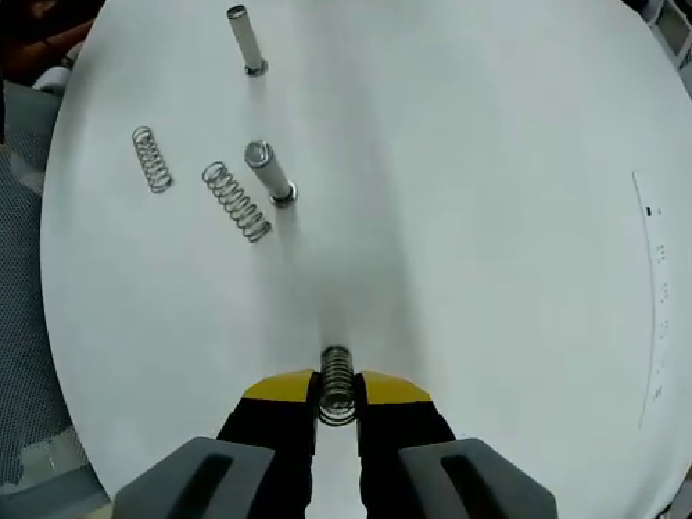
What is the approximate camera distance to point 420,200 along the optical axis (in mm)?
165

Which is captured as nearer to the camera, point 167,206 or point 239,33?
point 239,33

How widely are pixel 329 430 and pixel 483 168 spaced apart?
7.38 inches

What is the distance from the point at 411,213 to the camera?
164 mm

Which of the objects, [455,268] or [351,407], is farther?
[455,268]

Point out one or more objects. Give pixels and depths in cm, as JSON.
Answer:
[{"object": "small coiled steel spring", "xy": [337, 401], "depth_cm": 10.1}]

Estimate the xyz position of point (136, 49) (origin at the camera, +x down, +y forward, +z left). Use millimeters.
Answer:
(-197, 168, 196)

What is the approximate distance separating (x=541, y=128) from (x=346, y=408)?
9.01 inches

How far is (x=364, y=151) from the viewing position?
0.544ft

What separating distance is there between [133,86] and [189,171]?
0.383 ft

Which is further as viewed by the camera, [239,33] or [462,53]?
[462,53]

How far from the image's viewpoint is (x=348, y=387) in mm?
109

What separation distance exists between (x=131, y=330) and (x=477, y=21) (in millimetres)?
374

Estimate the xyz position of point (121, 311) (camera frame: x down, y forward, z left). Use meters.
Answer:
(0.037, 0.153, 0.150)

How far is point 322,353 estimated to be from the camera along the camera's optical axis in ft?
0.514

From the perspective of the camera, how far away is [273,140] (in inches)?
6.48

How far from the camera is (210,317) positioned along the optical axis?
15.5cm

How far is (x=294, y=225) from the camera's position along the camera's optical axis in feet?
0.529
